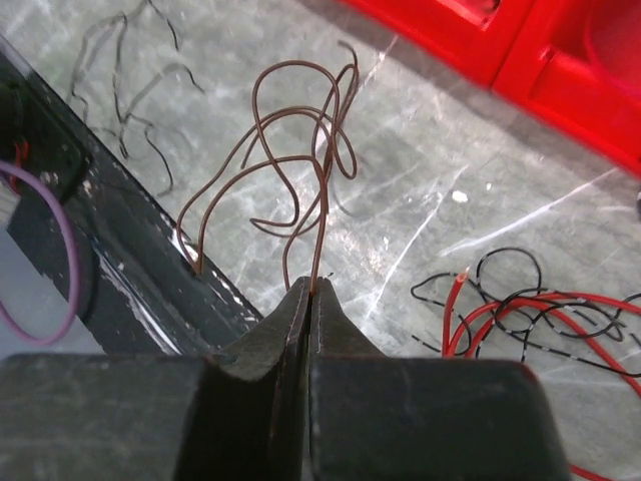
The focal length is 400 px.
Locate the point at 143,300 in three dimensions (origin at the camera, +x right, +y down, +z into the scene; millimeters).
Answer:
(-137, 46, 291)

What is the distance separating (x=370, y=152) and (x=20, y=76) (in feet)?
1.11

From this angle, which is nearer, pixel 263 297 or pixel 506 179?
pixel 506 179

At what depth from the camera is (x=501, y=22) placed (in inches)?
6.01

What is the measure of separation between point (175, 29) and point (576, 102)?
0.27m

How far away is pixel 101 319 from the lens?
1.001ft

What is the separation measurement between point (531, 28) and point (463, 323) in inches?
5.03

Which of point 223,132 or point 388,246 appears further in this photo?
point 223,132

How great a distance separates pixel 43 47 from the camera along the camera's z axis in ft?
1.12

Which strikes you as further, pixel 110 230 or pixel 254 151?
pixel 110 230

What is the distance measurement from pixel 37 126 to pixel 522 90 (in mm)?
368

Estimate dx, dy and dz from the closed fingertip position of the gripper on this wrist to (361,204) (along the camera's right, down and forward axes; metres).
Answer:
(0.024, -0.038, 0.080)

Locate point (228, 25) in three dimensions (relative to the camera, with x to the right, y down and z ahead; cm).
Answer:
(-6.8, -14.5, 26.6)

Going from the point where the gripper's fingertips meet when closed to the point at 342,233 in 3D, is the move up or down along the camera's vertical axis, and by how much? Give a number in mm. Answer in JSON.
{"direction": "up", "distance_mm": 21}

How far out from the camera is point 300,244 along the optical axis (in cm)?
24.4

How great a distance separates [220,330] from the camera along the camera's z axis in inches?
10.46

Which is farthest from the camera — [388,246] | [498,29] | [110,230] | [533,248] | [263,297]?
[110,230]

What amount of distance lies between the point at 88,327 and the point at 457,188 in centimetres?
29.5

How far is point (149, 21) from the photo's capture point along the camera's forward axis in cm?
29.4

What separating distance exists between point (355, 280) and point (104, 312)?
0.676 ft

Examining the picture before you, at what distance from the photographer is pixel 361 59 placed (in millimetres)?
229

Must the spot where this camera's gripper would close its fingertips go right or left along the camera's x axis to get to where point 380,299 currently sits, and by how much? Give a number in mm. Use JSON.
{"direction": "right", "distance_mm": 35}

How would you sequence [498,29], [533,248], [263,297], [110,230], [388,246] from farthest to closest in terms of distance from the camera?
1. [110,230]
2. [263,297]
3. [388,246]
4. [533,248]
5. [498,29]

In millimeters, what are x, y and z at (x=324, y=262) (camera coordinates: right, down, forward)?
(-3, 14, 238)

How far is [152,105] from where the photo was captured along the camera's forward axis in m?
0.29

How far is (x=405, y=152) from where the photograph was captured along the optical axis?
22.0 centimetres

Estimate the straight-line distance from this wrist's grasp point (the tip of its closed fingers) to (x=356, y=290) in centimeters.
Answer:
8.5
